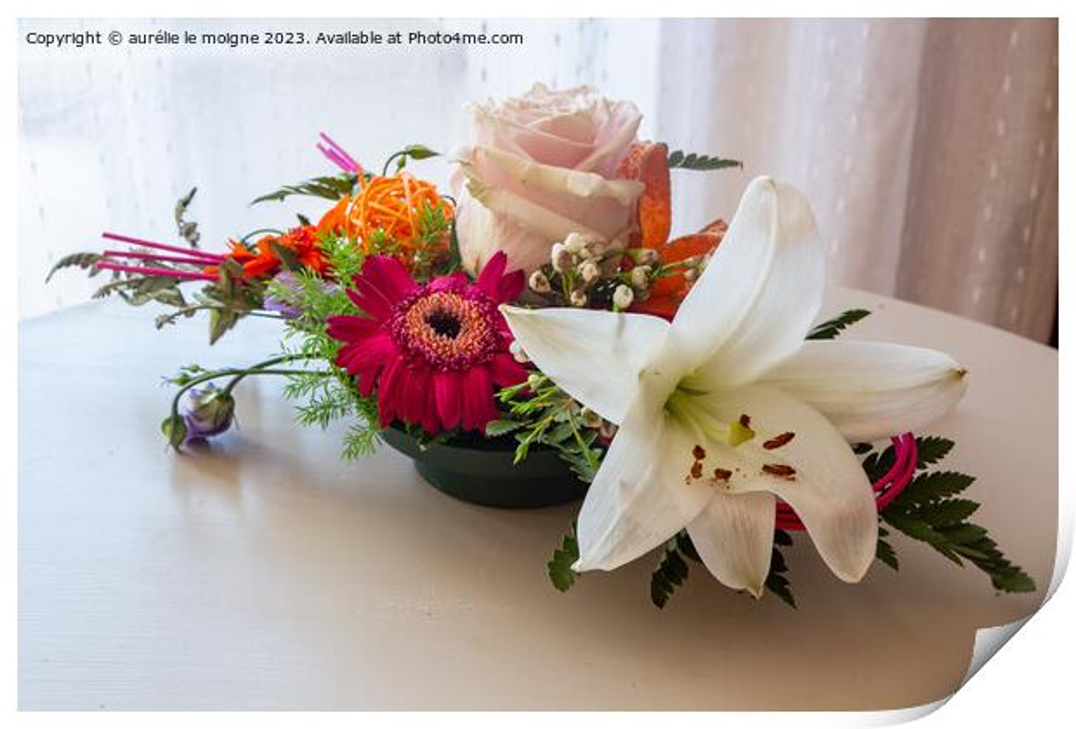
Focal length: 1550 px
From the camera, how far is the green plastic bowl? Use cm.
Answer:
Roughly 74.5cm.
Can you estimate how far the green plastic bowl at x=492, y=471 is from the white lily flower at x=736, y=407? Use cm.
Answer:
Around 14.0cm.
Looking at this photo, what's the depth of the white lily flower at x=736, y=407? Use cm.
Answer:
Maybe 66.1cm.
